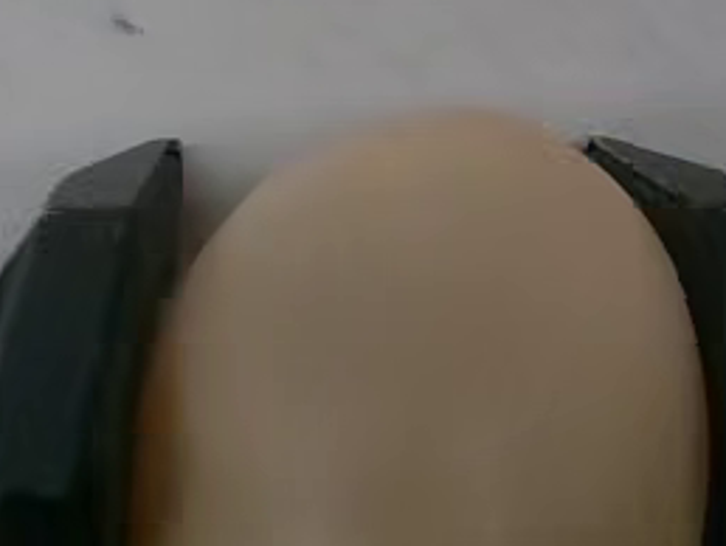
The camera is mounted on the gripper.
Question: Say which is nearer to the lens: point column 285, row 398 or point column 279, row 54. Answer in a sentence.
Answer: The nearer one is point column 285, row 398.

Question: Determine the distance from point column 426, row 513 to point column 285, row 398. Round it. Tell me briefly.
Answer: Looks like 1 cm.

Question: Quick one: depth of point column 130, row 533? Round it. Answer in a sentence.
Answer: Its depth is about 7 cm.

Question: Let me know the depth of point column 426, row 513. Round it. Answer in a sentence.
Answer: It's about 7 cm away.

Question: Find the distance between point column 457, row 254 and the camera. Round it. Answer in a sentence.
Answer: That's 8 cm.

